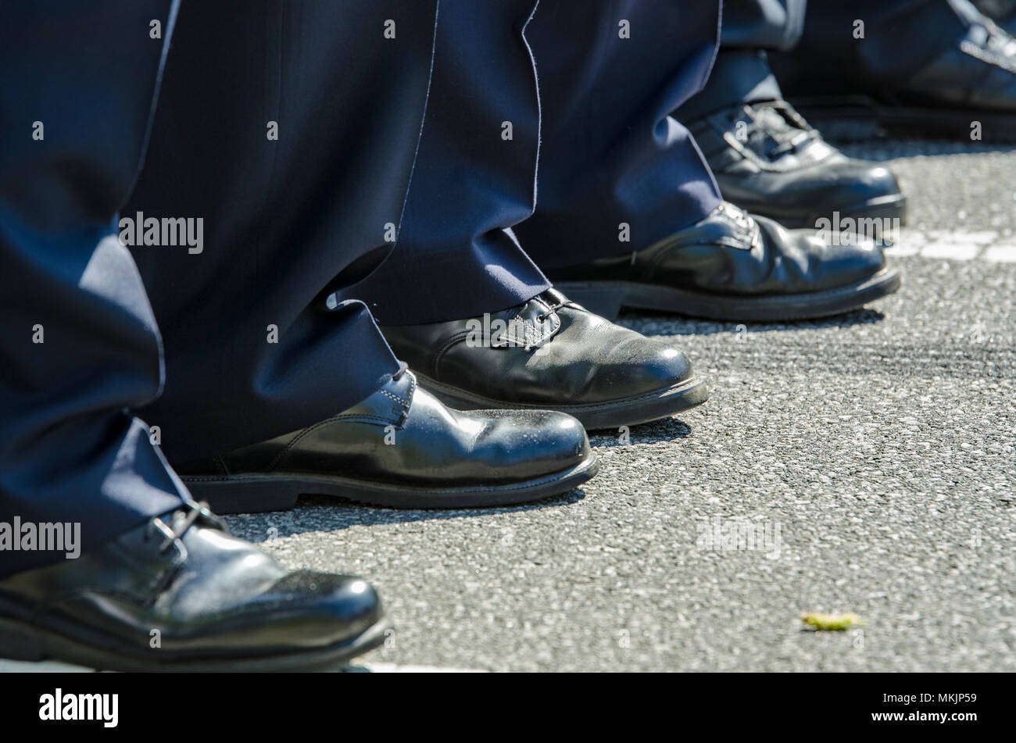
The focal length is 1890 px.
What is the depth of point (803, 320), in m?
1.790
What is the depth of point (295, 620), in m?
1.110
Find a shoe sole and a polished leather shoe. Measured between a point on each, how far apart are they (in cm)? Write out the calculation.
Shoe sole: pixel (375, 491), depth ~ 134.4 cm
Polished leather shoe: pixel (402, 459), depth ~ 133.0 cm
Offset across the image ~ 3.1 cm
Depth offset = 134.4 - 133.0 = 1.4 cm
Straight-line distance = sqrt(offset across the image**2 + depth offset**2) = sqrt(3.1**2 + 1.4**2) = 3.4 cm
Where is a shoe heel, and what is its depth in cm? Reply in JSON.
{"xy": [244, 494], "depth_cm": 132.8}
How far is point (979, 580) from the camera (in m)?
1.213
